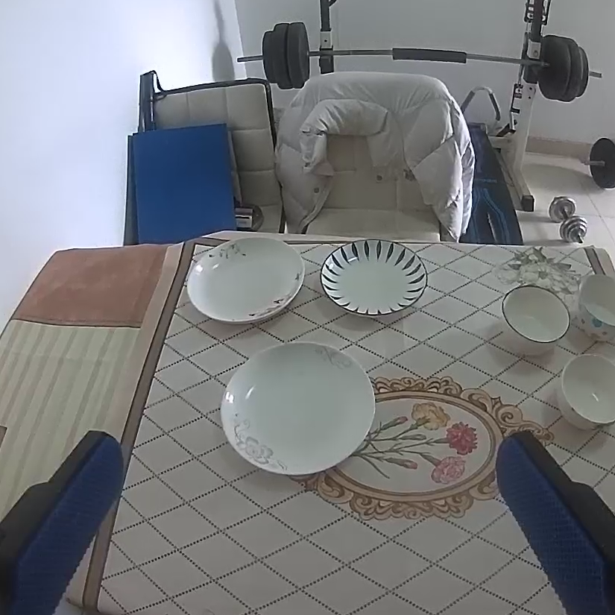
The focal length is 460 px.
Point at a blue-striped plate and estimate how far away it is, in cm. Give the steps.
Position in the image: (368, 276)
Edges: (320, 277), (426, 277)
Size in pixels = 426 - 320 = 106 px
Real size: about 17.8 cm
Distance from the camera = focal length * real size / size in pixels = 460 * 17.8 / 106 = 77.2 cm
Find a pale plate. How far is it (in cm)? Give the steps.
Position in the image: (297, 407)
Edges: (221, 408), (374, 408)
Size in pixels = 374 - 221 = 153 px
Real size: about 20.6 cm
Distance from the camera = focal length * real size / size in pixels = 460 * 20.6 / 153 = 61.9 cm
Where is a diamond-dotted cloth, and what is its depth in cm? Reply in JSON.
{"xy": [227, 549], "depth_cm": 47.5}
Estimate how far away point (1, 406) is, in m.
0.627
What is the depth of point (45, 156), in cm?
81.9
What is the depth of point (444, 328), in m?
0.671
